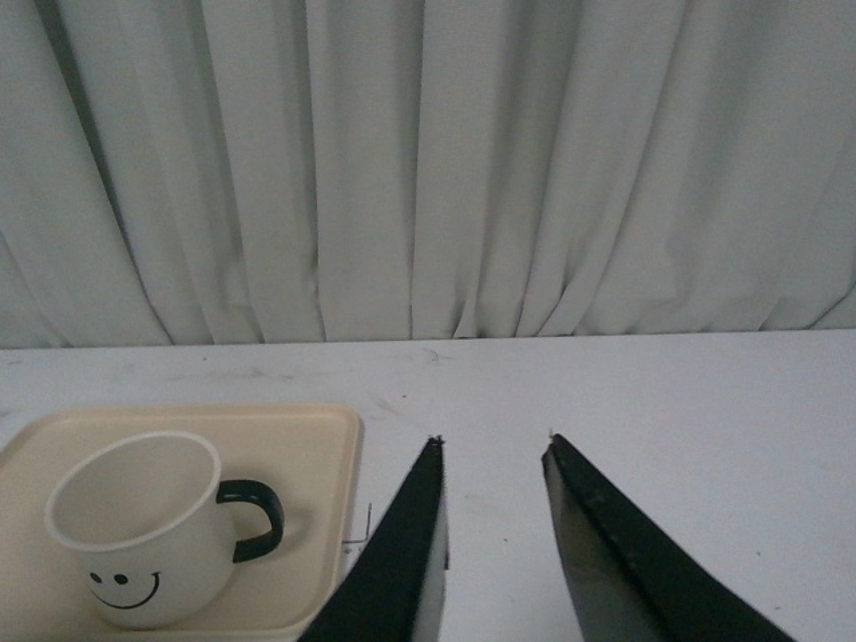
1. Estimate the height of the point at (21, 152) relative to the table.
About 23.0 cm.
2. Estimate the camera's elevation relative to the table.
About 33.7 cm.
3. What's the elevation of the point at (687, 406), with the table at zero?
About 0.0 cm.
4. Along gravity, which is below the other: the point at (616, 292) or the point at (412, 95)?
The point at (616, 292).
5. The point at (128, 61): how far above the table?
About 29.9 cm.
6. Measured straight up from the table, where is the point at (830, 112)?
About 25.6 cm.
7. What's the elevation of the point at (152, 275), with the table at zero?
About 9.6 cm.
